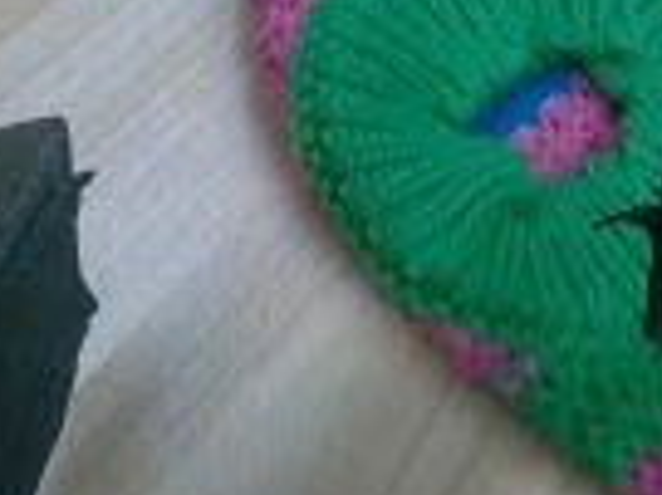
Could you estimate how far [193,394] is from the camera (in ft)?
0.393

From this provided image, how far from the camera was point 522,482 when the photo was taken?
4.71 inches

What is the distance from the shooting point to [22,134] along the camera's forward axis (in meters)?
0.095

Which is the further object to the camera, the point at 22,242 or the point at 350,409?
the point at 350,409

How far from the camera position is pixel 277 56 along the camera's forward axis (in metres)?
0.130

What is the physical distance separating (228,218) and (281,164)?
10 millimetres

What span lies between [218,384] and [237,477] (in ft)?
0.035

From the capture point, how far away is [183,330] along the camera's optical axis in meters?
0.123

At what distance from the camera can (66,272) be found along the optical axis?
0.306ft

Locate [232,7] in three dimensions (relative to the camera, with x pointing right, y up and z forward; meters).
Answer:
(-0.013, 0.032, 0.141)

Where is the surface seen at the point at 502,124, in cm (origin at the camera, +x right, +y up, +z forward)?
(2.1, 1.5, 13.3)

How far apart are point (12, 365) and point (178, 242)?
0.156 ft

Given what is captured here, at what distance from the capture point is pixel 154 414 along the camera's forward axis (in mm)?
118

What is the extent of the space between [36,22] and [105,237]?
0.107 ft

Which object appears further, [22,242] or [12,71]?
[12,71]

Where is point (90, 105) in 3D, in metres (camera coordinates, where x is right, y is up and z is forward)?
(-0.030, 0.018, 0.133)

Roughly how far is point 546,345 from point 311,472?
0.096ft

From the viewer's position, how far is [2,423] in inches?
3.08

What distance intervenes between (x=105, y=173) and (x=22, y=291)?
0.161ft

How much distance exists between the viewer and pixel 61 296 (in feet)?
0.302
